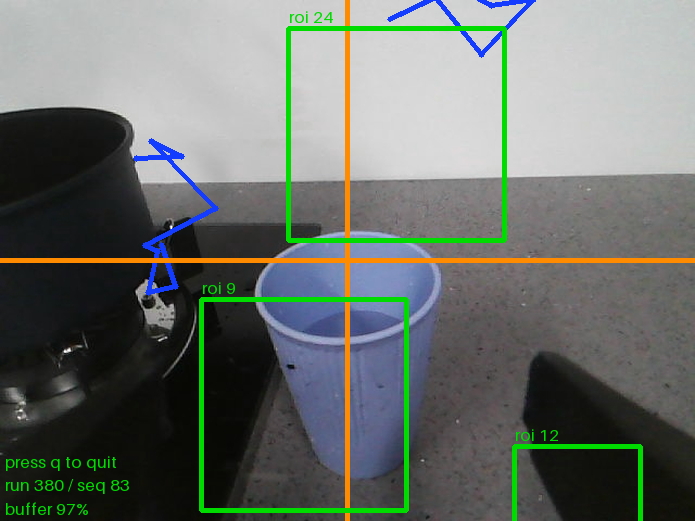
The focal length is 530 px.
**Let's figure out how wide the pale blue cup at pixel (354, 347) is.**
73 mm.

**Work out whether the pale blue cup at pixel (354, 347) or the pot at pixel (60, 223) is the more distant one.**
The pot.

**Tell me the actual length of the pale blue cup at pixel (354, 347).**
118 mm.

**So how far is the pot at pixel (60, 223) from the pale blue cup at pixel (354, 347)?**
157 mm.

